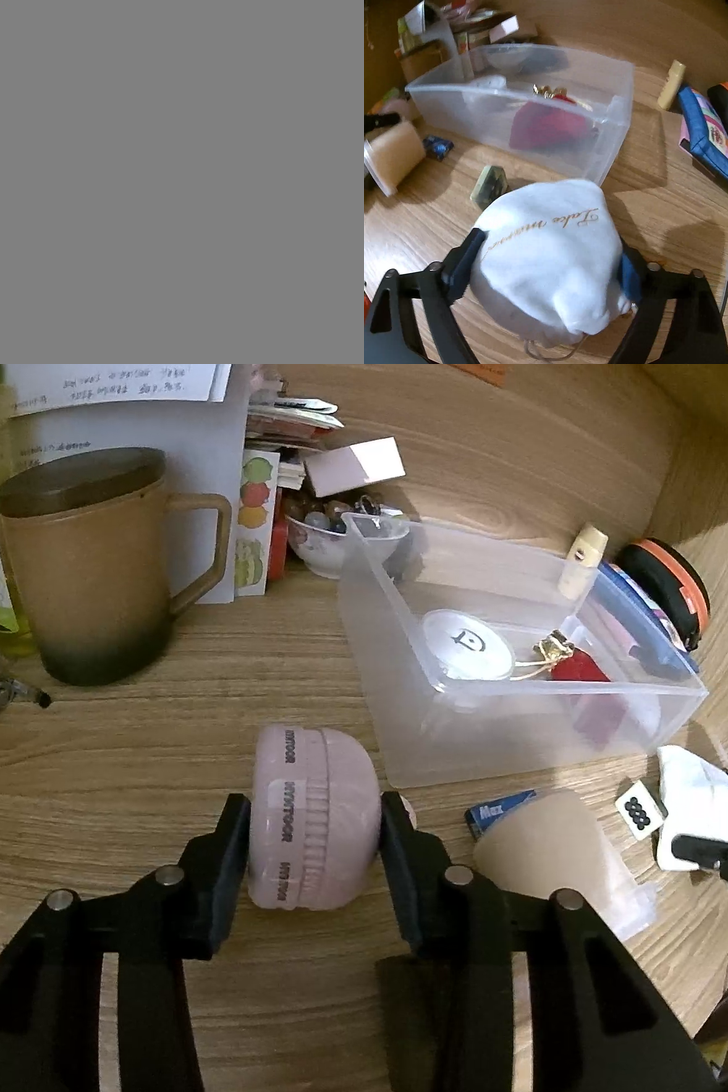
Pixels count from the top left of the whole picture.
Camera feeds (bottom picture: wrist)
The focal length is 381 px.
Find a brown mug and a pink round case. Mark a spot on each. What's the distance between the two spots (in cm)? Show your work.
Brown mug: at (93, 568), depth ≈ 13.8 cm
Pink round case: at (316, 803), depth ≈ 9.1 cm
Gap in the image plane ≈ 12.8 cm
Depth gap = 13.8 - 9.1 = 4.7 cm
Straight-line distance = √(gap in the image plane² + depth gap²) = √(12.8² + 4.7²) = 13.6 cm
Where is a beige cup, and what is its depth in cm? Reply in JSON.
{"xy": [557, 852], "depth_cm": 10.5}
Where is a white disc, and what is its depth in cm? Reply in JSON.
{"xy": [468, 645], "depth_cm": 20.9}
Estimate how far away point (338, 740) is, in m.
0.106
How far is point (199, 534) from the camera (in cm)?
19.4
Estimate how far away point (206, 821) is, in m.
0.151
